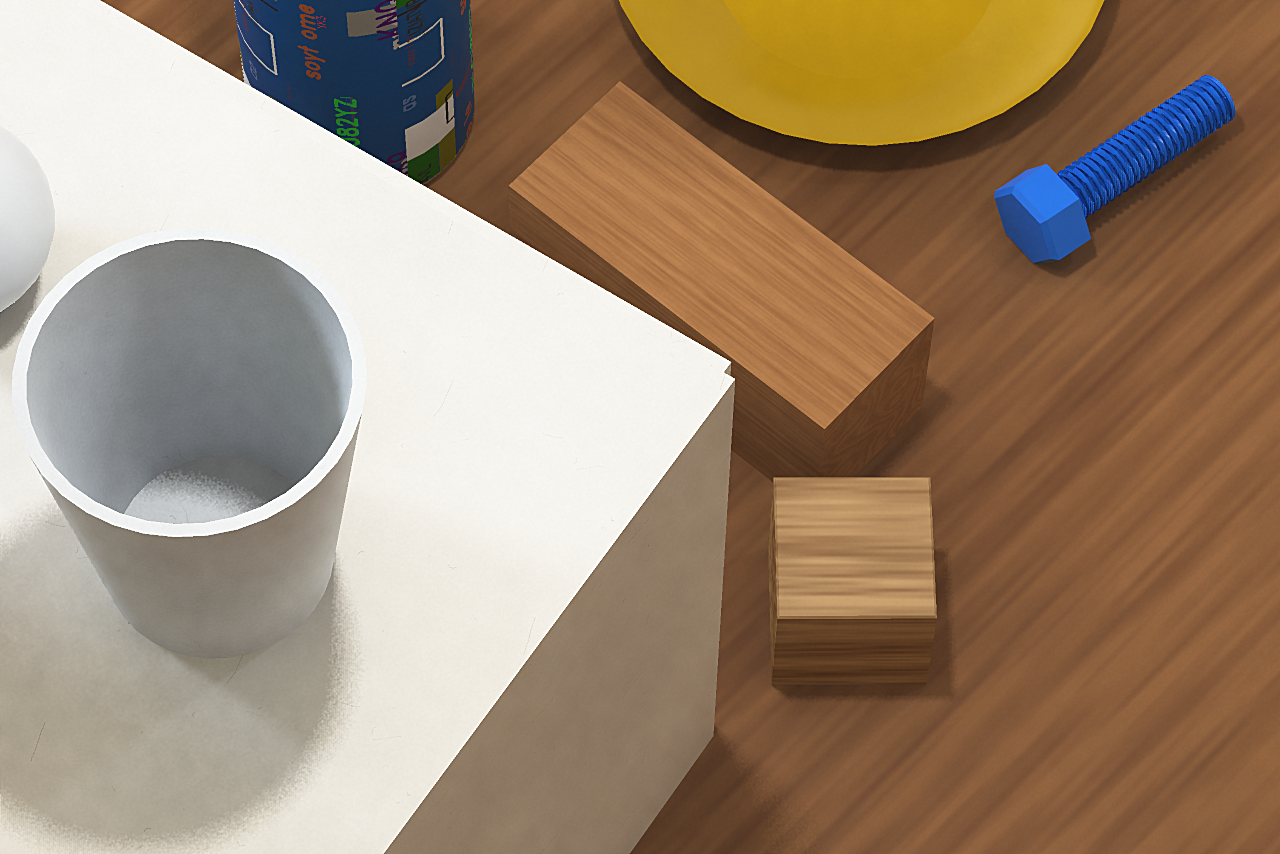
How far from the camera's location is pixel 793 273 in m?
1.183

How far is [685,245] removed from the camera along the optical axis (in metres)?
1.187

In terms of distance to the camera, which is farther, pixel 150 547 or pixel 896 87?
pixel 896 87

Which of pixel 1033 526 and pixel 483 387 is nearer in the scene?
pixel 483 387

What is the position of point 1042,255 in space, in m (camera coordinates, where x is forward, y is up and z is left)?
(1.234, 0.049, -0.115)

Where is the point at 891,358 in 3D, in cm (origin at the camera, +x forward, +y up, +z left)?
(117.0, 1.9, -6.8)

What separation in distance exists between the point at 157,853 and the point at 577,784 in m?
0.153

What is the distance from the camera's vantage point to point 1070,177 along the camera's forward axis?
1.237 m

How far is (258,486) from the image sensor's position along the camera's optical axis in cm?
97.8

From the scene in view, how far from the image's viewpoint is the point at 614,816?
111.7cm

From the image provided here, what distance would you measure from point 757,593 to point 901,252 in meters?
0.118

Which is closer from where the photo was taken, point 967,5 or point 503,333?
point 503,333

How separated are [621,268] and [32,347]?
304mm

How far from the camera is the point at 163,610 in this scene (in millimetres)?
934

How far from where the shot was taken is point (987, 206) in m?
1.253

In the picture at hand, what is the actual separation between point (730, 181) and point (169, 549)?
0.340m

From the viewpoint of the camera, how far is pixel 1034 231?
122.9cm

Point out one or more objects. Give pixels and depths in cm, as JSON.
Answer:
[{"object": "bolt", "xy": [1106, 172], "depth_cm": 123.7}, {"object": "cup", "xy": [197, 430], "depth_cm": 97.3}]
